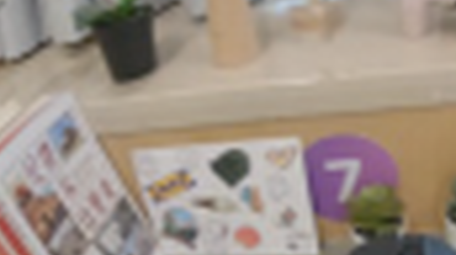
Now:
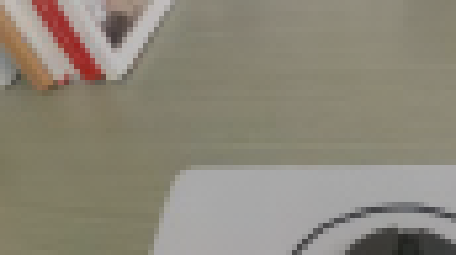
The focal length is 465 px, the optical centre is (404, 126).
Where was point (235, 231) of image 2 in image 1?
out of view
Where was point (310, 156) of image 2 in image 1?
out of view
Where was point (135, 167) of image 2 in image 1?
out of view
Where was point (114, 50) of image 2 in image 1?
out of view
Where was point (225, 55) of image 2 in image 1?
out of view
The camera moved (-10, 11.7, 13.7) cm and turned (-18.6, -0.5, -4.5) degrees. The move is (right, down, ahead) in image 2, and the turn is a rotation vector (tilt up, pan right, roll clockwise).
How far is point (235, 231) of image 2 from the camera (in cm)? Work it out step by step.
Match in image 1: out of view, so can't triangulate
Estimated depth ≈ 22.4 cm
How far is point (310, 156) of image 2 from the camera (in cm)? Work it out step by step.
Match in image 1: out of view, so can't triangulate
Estimated depth ≈ 25.8 cm
